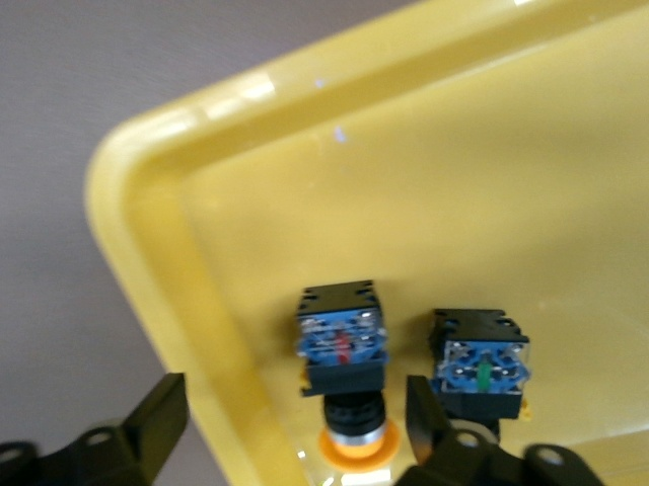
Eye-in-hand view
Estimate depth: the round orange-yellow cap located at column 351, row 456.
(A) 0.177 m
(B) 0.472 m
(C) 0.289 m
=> A
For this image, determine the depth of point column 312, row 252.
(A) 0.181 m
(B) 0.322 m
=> A
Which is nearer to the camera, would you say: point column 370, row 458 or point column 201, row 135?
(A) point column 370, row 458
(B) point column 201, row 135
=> B
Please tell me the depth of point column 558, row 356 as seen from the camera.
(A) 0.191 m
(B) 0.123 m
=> A
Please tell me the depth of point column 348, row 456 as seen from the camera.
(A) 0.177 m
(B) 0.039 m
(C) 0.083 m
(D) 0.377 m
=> A
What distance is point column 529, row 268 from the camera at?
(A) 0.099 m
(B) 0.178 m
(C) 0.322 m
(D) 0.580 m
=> B
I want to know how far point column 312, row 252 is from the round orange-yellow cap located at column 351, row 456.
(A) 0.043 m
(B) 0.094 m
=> B
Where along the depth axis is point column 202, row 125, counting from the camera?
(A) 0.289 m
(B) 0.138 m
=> B
